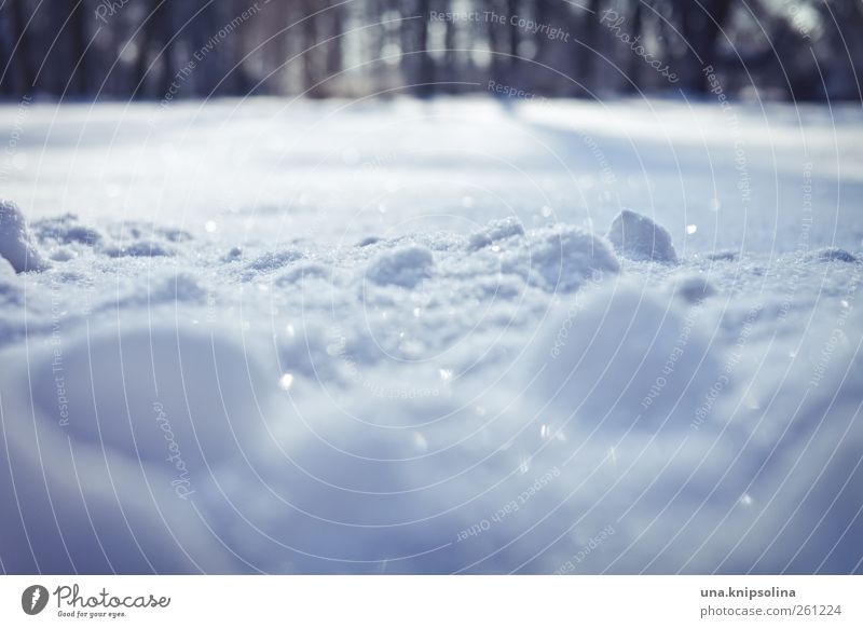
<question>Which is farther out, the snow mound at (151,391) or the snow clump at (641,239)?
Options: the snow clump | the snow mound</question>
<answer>the snow clump</answer>
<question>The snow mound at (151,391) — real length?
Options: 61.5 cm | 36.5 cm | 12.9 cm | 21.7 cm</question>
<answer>12.9 cm</answer>
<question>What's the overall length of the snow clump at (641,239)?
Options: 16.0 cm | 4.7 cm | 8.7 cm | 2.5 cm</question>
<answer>4.7 cm</answer>
